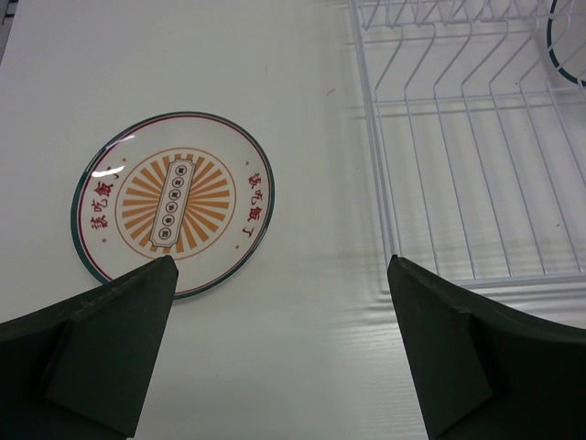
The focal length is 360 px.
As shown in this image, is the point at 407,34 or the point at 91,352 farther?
the point at 407,34

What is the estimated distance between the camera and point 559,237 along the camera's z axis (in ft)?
1.10

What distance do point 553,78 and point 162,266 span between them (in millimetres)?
473

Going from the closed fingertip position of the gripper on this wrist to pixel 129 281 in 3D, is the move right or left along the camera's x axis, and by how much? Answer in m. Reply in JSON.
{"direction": "left", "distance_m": 0.046}

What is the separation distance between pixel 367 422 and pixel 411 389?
0.147 ft

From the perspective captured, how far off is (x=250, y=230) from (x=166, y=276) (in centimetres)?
21.1

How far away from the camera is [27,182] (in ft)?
1.27

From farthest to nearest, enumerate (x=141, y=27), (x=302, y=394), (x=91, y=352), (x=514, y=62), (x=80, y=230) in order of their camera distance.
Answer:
(x=141, y=27) → (x=514, y=62) → (x=80, y=230) → (x=302, y=394) → (x=91, y=352)

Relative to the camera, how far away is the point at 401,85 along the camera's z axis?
0.41m

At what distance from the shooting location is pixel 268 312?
322mm

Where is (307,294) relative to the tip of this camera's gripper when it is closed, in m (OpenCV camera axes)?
(0.017, 0.049, 0.177)

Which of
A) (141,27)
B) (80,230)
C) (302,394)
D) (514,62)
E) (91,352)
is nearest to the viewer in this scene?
(91,352)

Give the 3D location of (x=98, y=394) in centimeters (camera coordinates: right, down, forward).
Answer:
(-5.0, 4.4, 9.0)

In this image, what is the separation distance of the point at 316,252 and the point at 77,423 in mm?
269

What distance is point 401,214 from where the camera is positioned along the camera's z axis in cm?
35.2

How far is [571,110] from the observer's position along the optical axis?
388 mm

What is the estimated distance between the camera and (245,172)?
37.3 centimetres

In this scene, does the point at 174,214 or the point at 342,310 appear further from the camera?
the point at 174,214

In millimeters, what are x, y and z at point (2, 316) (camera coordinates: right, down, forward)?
(-275, 90, 332)

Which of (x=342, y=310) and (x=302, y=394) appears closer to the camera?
(x=302, y=394)

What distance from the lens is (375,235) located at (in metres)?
0.34

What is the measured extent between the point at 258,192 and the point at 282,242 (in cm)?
5.7

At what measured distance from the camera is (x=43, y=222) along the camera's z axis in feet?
1.20

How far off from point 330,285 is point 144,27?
414 mm

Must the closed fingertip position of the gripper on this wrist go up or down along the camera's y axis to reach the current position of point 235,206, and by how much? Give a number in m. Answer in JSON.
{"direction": "up", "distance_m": 0.032}

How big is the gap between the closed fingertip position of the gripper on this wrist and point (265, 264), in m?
0.19

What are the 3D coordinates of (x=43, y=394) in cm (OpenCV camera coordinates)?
(-5.1, 3.5, 7.1)
